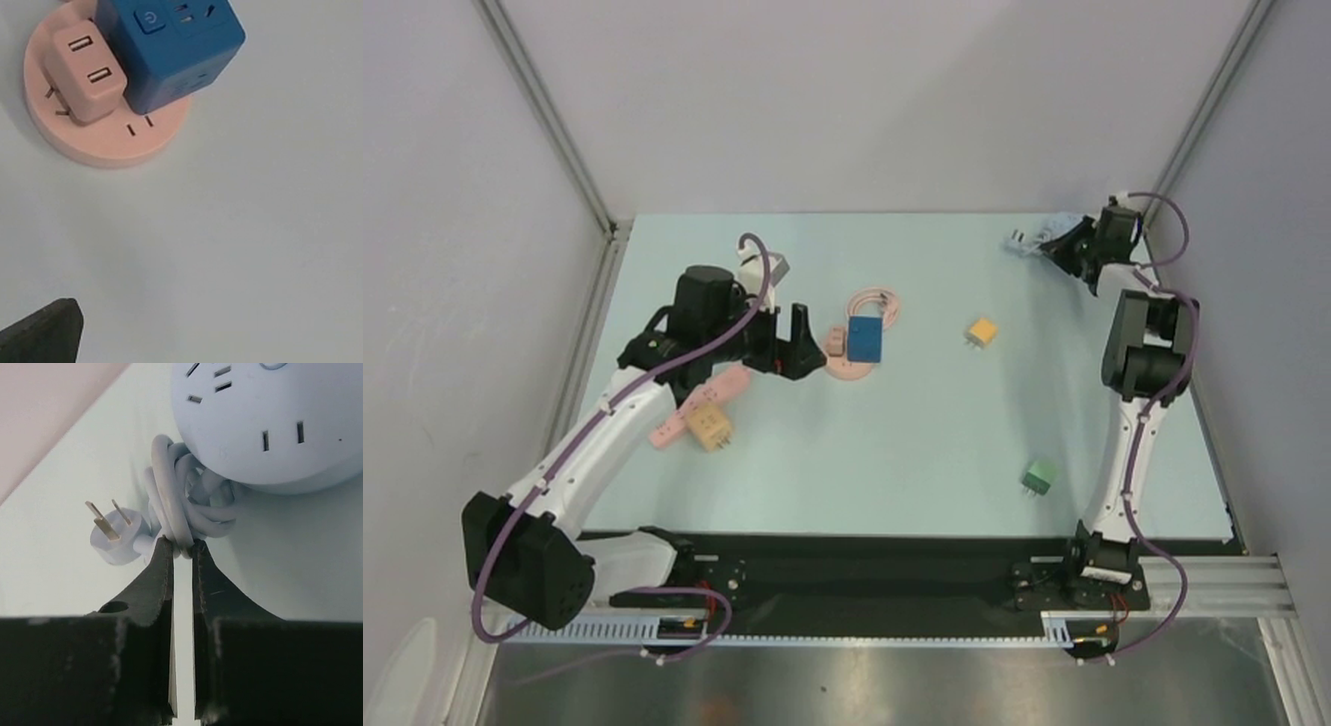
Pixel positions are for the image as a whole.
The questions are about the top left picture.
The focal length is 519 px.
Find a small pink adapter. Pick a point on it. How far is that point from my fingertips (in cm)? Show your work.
Where the fingertips would meet: pixel (227, 312), depth ≈ 14.9 cm
Small pink adapter: pixel (88, 70), depth ≈ 26.0 cm
Forward = object depth - fingertip depth = 26.0 - 14.9 = 11.1 cm
Right of the fingertips ≈ -7.2 cm
Down from the fingertips ≈ -10.8 cm
Total distance = √(forward² + right² + down²) = √(11.1² + (-7.2)² + (-10.8)²) = 17.1 cm
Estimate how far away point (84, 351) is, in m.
0.32
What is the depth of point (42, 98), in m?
0.29
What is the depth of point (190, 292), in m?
0.34
